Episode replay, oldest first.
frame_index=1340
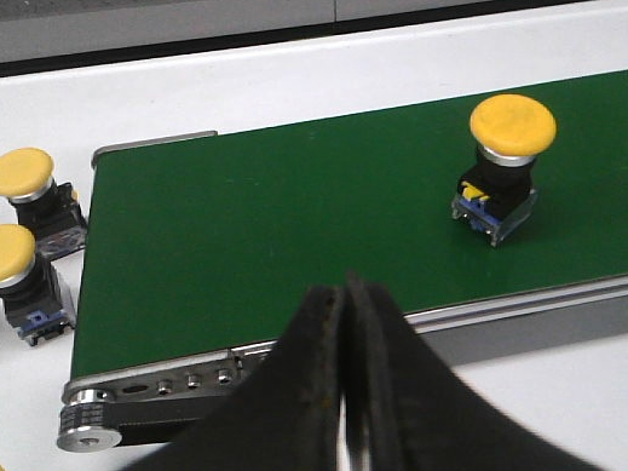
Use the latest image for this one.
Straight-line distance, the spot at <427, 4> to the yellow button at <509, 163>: 329 mm.
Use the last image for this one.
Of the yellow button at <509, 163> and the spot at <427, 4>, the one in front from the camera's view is the yellow button at <509, 163>.
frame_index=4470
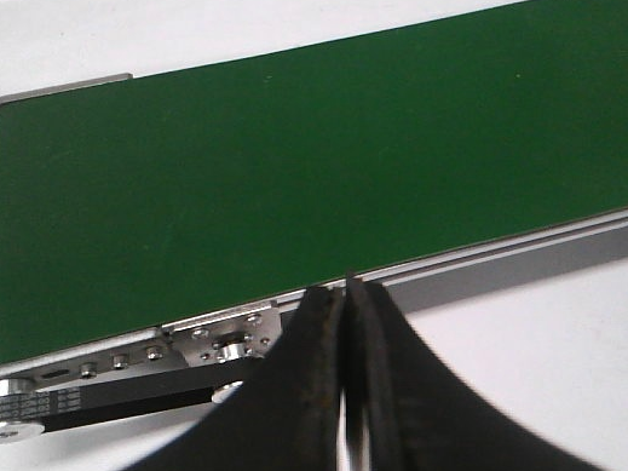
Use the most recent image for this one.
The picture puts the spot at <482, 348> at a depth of 332 mm.
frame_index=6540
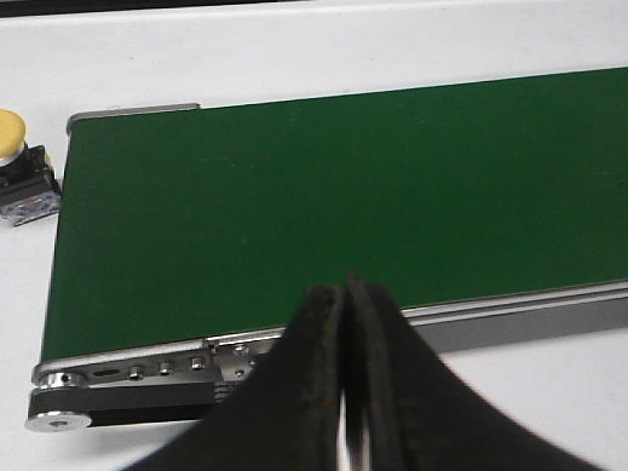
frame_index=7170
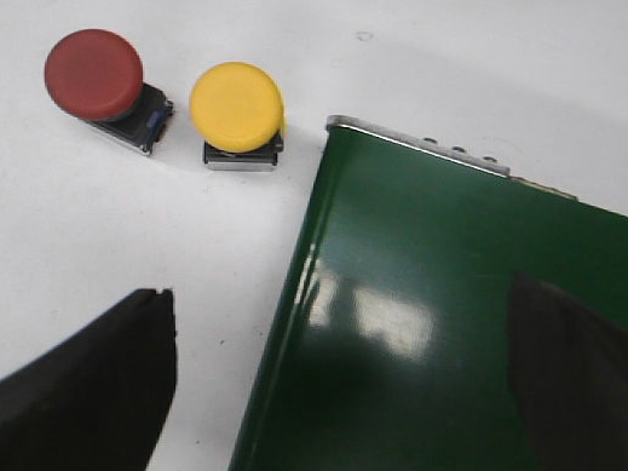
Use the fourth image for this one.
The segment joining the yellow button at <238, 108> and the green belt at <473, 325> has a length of 133 mm.
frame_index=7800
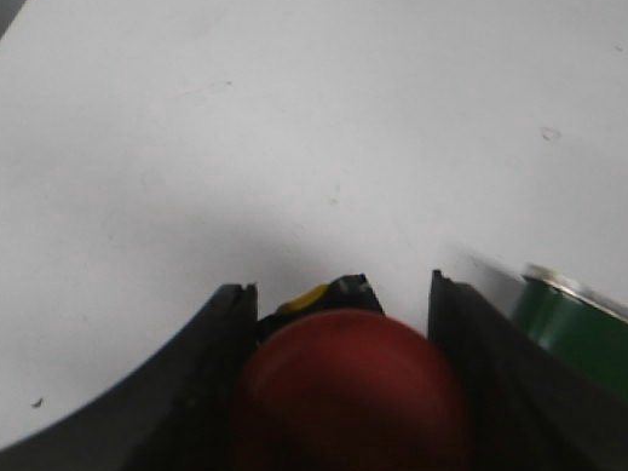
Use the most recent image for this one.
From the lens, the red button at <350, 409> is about 94 mm away.
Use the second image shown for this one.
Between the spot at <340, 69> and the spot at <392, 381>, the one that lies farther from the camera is the spot at <340, 69>.
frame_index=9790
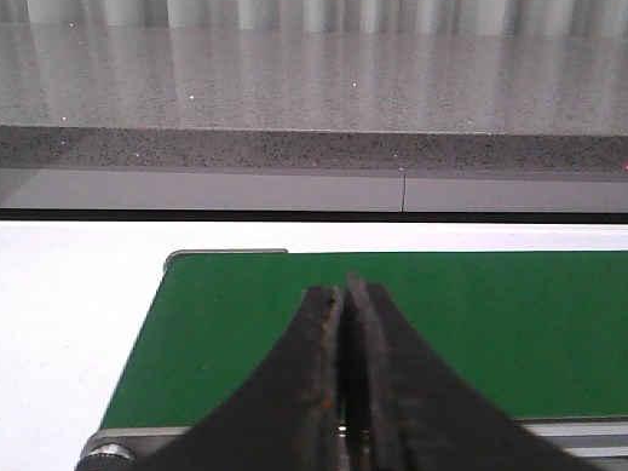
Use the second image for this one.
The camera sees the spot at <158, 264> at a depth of 287 mm.
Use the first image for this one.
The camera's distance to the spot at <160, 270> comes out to 326 mm.
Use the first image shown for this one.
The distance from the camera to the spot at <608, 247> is 311 mm.
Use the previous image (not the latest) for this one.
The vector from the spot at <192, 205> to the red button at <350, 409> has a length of 180 mm.
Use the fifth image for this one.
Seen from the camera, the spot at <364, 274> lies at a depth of 253 mm.
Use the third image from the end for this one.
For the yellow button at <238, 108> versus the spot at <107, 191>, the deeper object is the spot at <107, 191>.
